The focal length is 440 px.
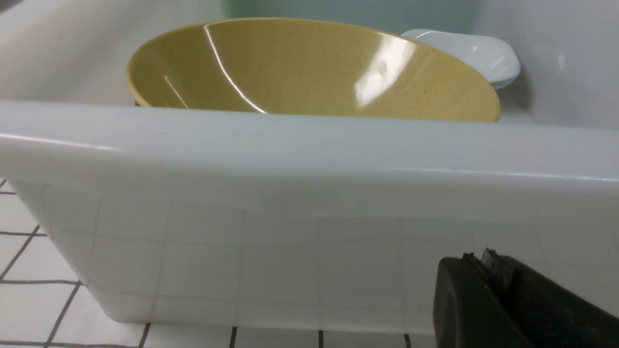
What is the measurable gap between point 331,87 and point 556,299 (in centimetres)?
28.1

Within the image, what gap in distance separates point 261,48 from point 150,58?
99 millimetres

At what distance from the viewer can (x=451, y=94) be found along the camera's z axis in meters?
0.30

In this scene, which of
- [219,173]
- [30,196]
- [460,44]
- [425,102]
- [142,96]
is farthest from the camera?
[460,44]

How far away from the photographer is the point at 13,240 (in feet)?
0.96

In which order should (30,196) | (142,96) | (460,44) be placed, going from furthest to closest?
(460,44) → (142,96) → (30,196)

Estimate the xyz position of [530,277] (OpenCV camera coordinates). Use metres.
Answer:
(0.051, 0.023, 0.102)

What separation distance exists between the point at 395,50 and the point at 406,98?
42 millimetres

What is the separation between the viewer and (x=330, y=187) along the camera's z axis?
13.3cm

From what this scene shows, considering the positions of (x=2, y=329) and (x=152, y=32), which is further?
(x=152, y=32)

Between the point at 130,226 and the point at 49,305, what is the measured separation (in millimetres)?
118

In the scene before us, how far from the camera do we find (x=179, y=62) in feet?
0.96

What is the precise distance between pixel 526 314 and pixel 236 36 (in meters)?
0.30

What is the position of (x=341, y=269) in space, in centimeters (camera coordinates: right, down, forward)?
(1.4, 4.1, 19.7)

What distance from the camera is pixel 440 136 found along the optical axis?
0.14 meters

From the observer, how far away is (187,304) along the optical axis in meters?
0.23

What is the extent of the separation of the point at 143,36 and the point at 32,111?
7.01 inches

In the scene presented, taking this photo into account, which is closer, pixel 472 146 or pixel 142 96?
pixel 472 146

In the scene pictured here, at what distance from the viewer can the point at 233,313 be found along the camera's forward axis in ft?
0.77

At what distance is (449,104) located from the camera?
0.29 m

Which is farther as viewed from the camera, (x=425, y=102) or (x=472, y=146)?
(x=425, y=102)

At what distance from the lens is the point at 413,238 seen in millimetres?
175

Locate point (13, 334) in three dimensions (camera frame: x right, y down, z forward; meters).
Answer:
(-0.161, 0.084, 0.235)
